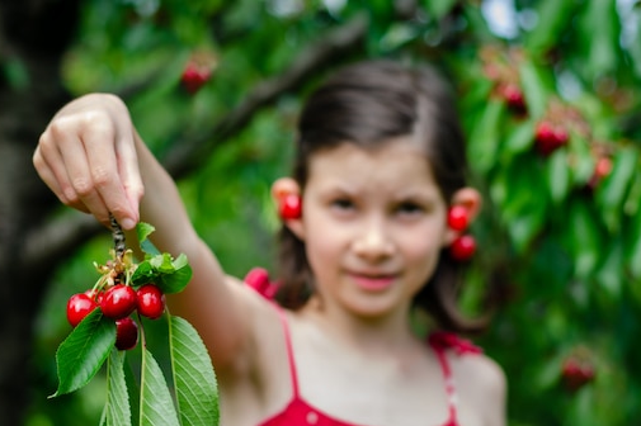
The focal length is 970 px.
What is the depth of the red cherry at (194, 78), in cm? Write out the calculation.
Opposite edges: (200, 67), (186, 90)
Actual size ≈ 7.2 cm
Size in the image = sqrt((200 - 186)^2 + (90 - 67)^2) = 27 px
Depth = focal length * actual size / size in the image = 970 * 7.2 / 27 = 258.7 cm
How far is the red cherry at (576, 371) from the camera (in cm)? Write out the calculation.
Opposite edges: (560, 373), (595, 373)
Actual size ≈ 9.6 cm
Size in the image = 595 - 560 = 35 px
Depth = focal length * actual size / size in the image = 970 * 9.6 / 35 = 266.1 cm
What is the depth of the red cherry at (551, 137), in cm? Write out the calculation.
Opposite edges: (534, 137), (569, 137)
Actual size ≈ 7.1 cm
Size in the image = 569 - 534 = 35 px
Depth = focal length * actual size / size in the image = 970 * 7.1 / 35 = 196.8 cm
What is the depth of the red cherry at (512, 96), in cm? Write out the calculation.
Opposite edges: (505, 84), (524, 113)
Actual size ≈ 7.7 cm
Size in the image = sqrt((524 - 505)^2 + (113 - 84)^2) = 35 px
Depth = focal length * actual size / size in the image = 970 * 7.7 / 35 = 213.4 cm
